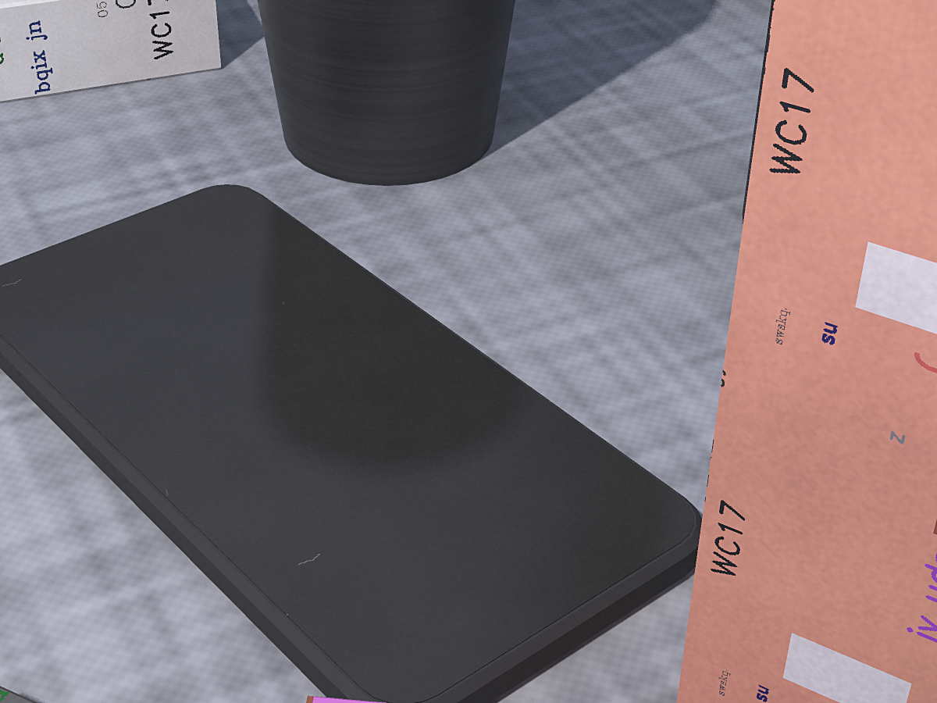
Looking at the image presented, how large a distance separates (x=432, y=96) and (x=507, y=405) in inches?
3.84

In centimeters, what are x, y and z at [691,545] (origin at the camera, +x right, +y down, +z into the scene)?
(3.9, 3.4, 28.1)

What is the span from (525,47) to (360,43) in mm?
99

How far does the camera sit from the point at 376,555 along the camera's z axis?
0.276 m

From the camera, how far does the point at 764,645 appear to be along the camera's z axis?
0.610 feet

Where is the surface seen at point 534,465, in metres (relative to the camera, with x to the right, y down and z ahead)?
(0.012, 0.021, 0.295)

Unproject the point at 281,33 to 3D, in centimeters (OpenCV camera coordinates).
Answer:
(-4.3, -7.4, 37.4)

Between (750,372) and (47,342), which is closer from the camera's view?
(750,372)

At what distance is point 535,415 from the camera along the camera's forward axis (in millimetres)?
307

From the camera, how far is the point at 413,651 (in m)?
0.258

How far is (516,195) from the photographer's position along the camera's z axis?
388 mm

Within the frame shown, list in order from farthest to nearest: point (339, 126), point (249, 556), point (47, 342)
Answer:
point (339, 126), point (47, 342), point (249, 556)

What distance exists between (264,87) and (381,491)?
175 mm

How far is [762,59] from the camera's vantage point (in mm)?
448

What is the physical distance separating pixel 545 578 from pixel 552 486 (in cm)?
2.4

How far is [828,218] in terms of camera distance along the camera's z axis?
5.99 inches

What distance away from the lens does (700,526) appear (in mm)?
284

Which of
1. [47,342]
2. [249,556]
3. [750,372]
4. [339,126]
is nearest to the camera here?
[750,372]

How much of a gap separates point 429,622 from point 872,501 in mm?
112

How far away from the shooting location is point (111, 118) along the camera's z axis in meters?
0.415

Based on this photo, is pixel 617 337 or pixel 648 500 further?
pixel 617 337

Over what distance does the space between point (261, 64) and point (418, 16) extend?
0.094 metres
